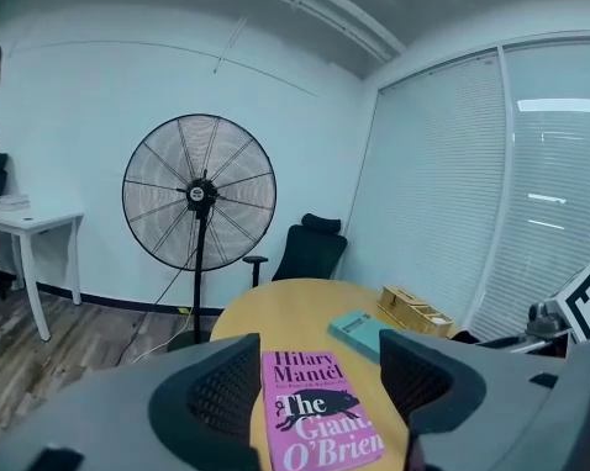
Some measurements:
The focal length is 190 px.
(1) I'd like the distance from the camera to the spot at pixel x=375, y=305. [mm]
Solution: 744 millimeters
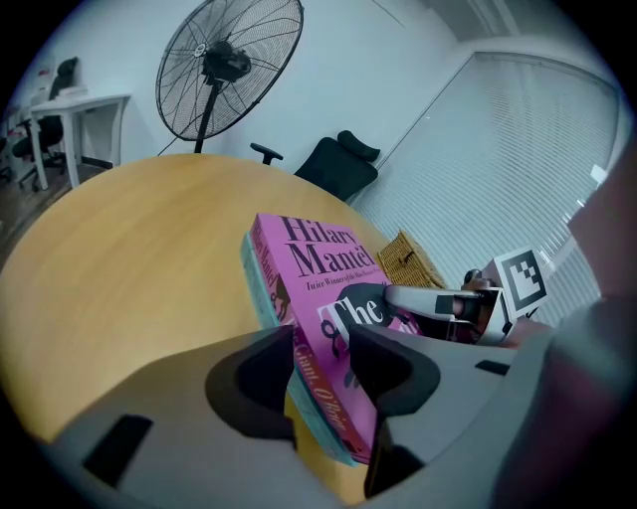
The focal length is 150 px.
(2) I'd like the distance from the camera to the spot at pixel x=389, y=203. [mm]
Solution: 847 millimeters
